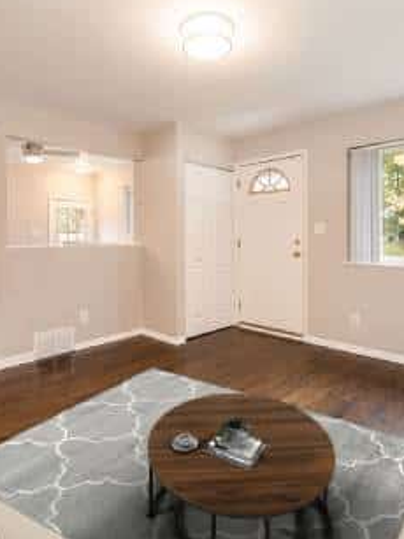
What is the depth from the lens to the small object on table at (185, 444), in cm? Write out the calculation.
Edges: (170, 443), (200, 443)
True span across the view ≈ 12.3 cm
Span in pixels = 200 - 170 = 30 px
Focal length ≈ 370 px
Depth = focal length * true span / span in pixels = 370 * 12.3 / 30 = 151.7 cm
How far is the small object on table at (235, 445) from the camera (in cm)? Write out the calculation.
Edges: (218, 429), (256, 464)
True span across the view ≈ 20.6 cm
Span in pixels = sqrt((256 - 218)^2 + (464 - 429)^2) = 52 px
Depth = focal length * true span / span in pixels = 370 * 20.6 / 52 = 146.6 cm
